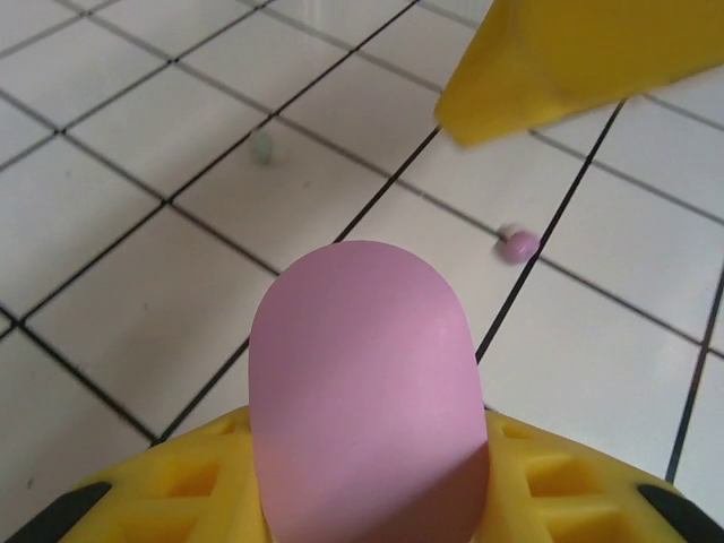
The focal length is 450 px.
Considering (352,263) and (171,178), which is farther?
(171,178)

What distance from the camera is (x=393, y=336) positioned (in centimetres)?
7.5

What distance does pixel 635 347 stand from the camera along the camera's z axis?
9.36 inches

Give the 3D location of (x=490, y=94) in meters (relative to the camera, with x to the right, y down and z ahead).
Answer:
(0.037, -0.051, 0.126)

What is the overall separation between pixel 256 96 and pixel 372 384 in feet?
0.987

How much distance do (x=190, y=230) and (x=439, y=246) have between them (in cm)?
14.6

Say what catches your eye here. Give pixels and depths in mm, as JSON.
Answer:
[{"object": "pink case", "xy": [364, 385], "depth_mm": 73}, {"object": "pink earbud", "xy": [518, 243], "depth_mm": 256}, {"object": "mint earbud", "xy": [261, 145], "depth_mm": 285}]

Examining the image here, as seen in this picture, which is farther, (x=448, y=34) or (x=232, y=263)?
(x=448, y=34)

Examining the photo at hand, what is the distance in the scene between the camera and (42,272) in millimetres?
240

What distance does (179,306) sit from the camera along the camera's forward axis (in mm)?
234

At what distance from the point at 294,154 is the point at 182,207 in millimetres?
80

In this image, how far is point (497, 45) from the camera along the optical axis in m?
0.121

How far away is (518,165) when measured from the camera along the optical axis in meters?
0.303

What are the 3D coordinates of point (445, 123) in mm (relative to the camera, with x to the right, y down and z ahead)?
(25, -45, 133)

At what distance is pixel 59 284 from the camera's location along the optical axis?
236 millimetres

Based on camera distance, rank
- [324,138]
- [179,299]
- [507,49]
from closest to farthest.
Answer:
[507,49] < [179,299] < [324,138]

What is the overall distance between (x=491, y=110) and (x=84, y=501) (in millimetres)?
127

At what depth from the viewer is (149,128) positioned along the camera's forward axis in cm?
30.1
